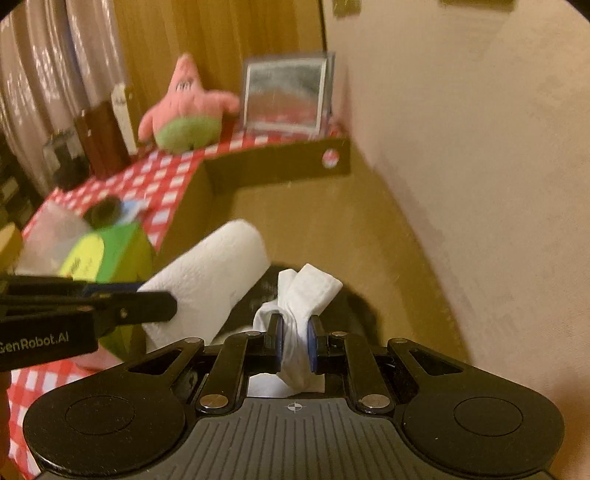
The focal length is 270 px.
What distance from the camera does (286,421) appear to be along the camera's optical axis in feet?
0.165

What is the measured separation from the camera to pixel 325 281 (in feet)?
0.515

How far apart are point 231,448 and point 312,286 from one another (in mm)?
116

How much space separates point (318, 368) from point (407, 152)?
0.248 meters

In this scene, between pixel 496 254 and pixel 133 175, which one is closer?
pixel 496 254

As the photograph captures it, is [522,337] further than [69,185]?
No

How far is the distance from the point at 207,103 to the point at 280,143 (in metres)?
0.275

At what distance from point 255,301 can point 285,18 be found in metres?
0.627

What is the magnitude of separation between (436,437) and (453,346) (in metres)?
0.121

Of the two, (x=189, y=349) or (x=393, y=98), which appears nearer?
(x=189, y=349)

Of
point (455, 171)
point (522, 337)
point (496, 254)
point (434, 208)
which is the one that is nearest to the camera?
point (522, 337)

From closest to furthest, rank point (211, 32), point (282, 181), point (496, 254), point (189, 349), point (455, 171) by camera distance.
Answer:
point (189, 349) < point (496, 254) < point (455, 171) < point (282, 181) < point (211, 32)

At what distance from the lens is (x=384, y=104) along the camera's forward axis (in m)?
0.287

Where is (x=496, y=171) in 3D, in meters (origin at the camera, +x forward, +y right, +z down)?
(0.127, 0.121, -0.050)

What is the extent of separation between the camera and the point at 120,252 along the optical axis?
0.214 m

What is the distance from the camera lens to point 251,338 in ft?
0.310

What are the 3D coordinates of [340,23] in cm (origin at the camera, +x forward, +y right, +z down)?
(36.2, 8.4, -42.1)

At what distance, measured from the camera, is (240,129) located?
593 millimetres

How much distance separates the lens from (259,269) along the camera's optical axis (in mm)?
235

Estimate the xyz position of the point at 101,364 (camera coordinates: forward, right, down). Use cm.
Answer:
(19.6, -17.8, 10.0)

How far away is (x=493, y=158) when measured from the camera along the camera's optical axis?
126 mm

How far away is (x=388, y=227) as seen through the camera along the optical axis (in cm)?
25.1

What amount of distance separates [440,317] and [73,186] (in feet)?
2.725
